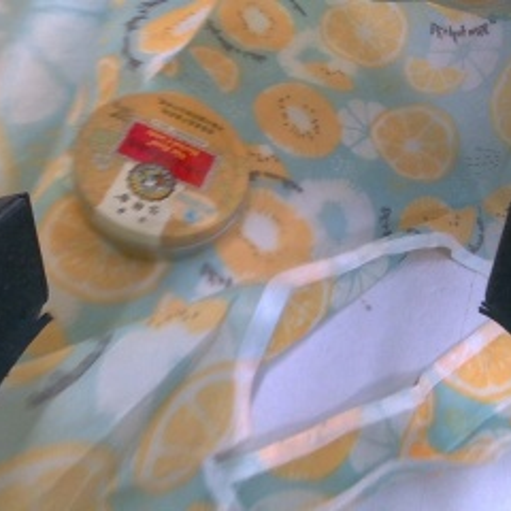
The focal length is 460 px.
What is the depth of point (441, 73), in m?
0.258
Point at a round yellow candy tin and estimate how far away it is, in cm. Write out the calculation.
Location: (160, 154)
Opposite edges: (78, 182), (243, 166)
Size in the image = sqrt((243 - 78)**2 + (182 - 166)**2) = 166 px
Real size ~ 6.6 cm
Distance from the camera = focal length * real size / size in the image = 460 * 6.6 / 166 = 18.3 cm
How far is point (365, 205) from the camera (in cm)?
22.7
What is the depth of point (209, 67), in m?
0.244
